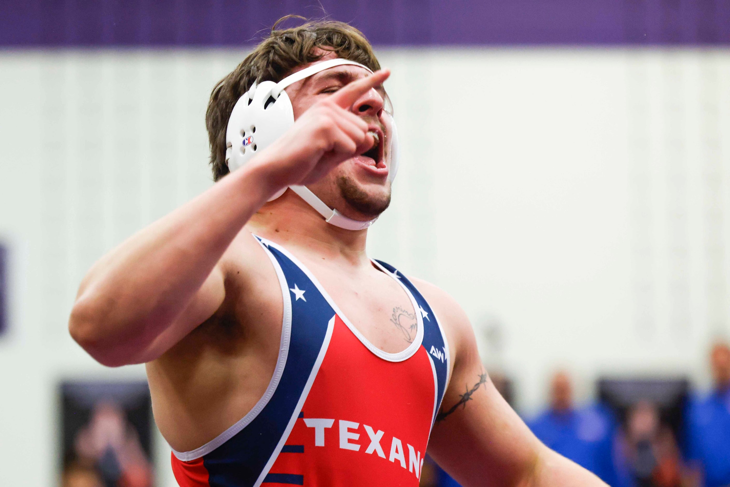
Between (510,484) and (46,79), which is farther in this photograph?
(46,79)

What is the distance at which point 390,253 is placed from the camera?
1309cm

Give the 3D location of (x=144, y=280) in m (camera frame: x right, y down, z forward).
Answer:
(-0.34, 0.06, 2.33)

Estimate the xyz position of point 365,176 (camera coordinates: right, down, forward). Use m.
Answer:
(0.00, -0.17, 3.76)

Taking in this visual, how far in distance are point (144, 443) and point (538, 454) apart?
31.2 feet

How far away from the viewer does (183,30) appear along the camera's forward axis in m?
12.7

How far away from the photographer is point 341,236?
3854 mm

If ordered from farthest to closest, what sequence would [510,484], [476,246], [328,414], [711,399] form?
1. [476,246]
2. [711,399]
3. [510,484]
4. [328,414]

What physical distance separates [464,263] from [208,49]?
3.12 m

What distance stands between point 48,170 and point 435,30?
3646 millimetres

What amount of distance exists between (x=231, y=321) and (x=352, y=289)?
66 centimetres

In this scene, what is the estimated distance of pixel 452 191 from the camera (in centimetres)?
1398

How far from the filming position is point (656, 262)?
13.3 meters

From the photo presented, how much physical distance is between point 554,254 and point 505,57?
2034 mm

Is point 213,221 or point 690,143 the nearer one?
point 213,221

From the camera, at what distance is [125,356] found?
245 centimetres

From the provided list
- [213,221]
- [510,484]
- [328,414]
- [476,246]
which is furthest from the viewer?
[476,246]

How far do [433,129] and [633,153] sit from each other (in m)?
1.86

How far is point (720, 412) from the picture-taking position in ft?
37.5

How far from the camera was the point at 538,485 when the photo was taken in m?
3.89

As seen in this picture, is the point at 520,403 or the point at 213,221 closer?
the point at 213,221

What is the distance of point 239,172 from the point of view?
251 cm

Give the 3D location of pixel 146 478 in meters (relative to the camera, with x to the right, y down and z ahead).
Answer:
(-1.89, 2.03, 12.94)
